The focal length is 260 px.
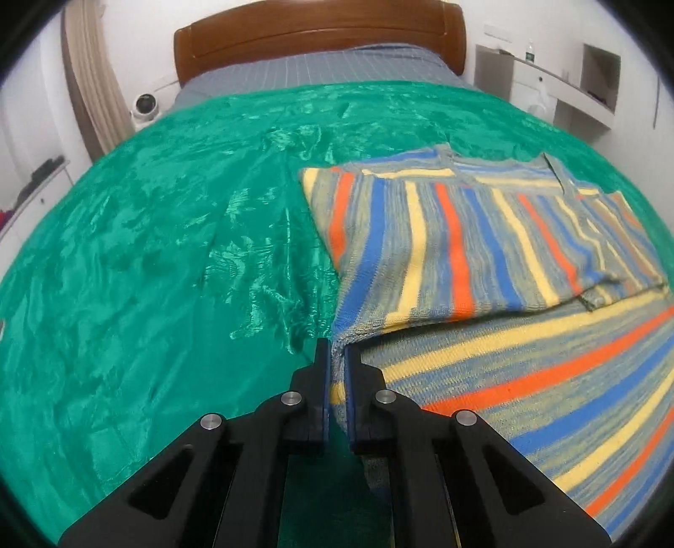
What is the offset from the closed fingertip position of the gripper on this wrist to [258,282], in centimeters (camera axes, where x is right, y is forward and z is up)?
(-4.3, 1.1, 3.2)

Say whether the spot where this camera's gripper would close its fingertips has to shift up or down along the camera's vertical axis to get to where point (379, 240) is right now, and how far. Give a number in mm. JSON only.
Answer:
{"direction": "up", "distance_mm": 56}

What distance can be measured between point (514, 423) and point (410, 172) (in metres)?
0.20

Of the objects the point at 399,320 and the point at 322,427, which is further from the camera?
the point at 399,320

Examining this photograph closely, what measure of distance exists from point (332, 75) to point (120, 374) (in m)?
1.16

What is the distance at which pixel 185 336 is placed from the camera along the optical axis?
12.2 centimetres

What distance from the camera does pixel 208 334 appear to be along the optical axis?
0.404ft

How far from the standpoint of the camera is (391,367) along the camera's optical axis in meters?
0.10

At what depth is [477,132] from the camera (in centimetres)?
32.0

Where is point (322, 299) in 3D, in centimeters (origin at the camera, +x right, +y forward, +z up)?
(-0.6, 13.3, -1.1)

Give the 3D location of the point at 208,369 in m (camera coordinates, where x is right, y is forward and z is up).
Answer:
(-0.061, 0.109, -0.044)

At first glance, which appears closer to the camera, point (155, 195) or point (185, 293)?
point (185, 293)

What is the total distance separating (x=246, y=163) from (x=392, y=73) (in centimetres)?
101.9

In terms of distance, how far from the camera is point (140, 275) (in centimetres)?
15.5

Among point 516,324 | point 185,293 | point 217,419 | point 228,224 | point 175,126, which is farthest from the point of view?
point 175,126

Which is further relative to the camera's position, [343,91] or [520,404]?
[343,91]

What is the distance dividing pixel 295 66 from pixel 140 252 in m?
1.24

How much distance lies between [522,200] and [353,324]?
0.20 m

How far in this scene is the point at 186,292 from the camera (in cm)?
14.2

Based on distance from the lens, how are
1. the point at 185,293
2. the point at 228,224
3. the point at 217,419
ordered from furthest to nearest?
the point at 228,224 → the point at 185,293 → the point at 217,419

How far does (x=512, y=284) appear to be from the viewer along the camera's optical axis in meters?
0.12

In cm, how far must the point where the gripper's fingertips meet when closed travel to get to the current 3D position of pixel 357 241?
5.8

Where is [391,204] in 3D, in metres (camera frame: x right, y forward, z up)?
(0.038, 0.169, 0.050)

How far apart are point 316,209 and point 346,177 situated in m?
0.05

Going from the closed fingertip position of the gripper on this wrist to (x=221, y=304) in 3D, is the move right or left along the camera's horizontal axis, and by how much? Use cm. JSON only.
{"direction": "left", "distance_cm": 6.3}

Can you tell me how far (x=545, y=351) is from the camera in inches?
3.82

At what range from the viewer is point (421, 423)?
0.208 ft
